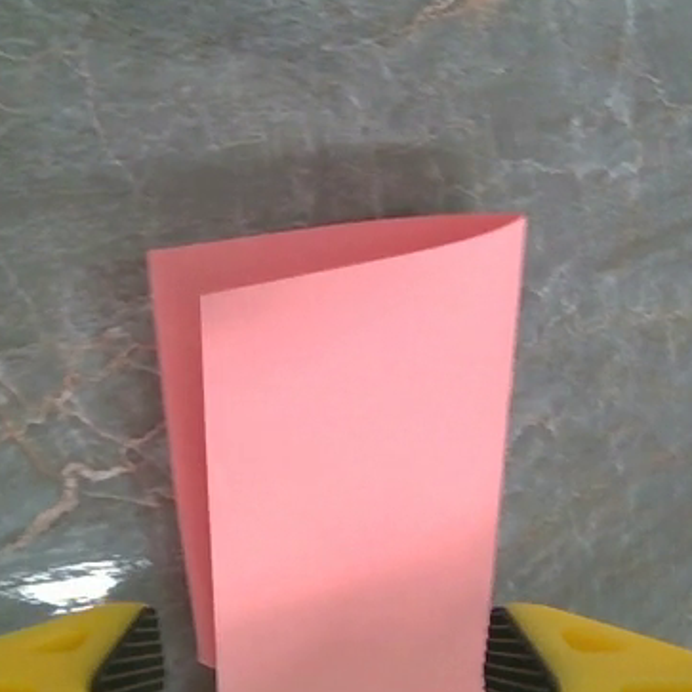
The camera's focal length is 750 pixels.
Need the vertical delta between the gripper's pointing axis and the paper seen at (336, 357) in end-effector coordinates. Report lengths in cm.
Up: 0.9cm
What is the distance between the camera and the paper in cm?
14.5cm
